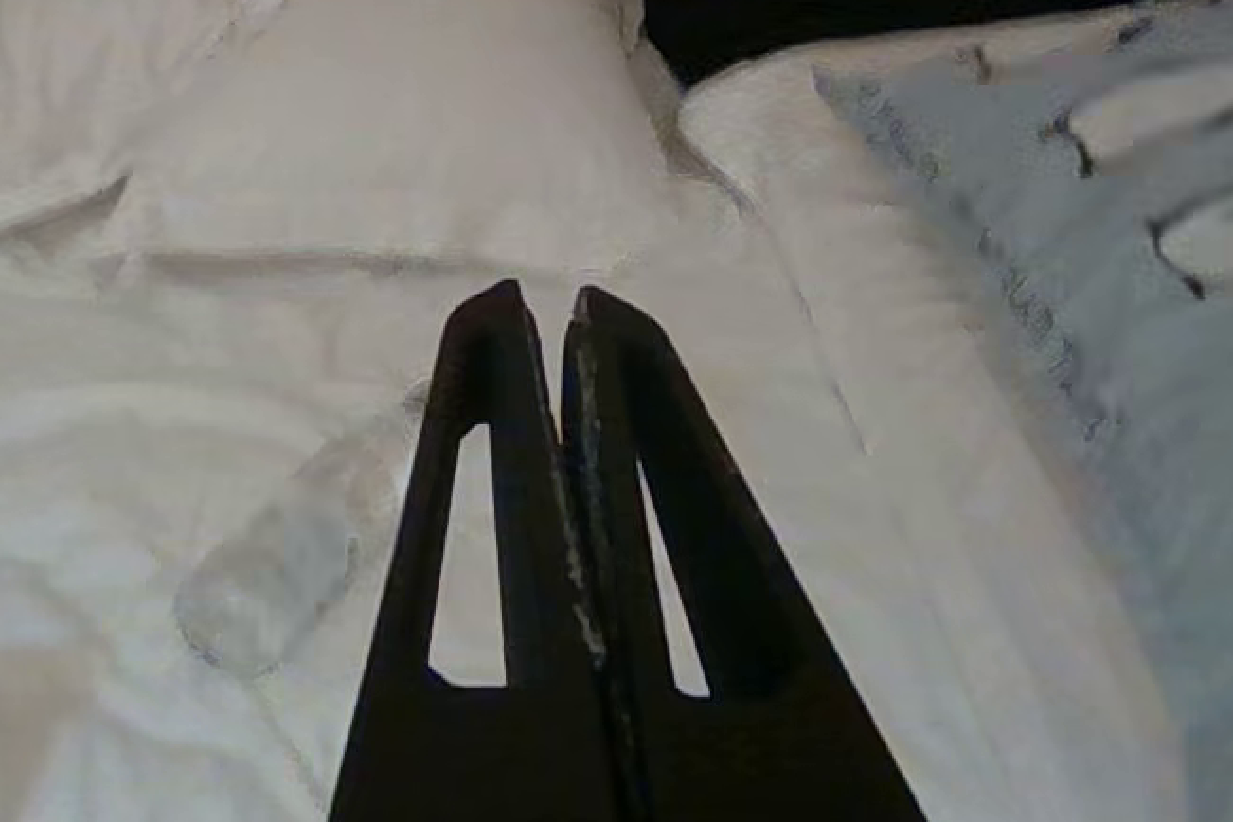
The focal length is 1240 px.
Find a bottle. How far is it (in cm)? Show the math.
Pixel: (260, 593)
Edge pixels: (281, 487), (359, 565)
Span in pixels = √((359 - 281)² + (565 - 487)²) = 110 px
Real span ≈ 6.0 cm
Depth = focal length × real span / span in pixels = 1240 × 6.0 / 110 = 67.6 cm
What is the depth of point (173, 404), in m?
0.81
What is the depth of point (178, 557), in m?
0.70
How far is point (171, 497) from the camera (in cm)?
74.2
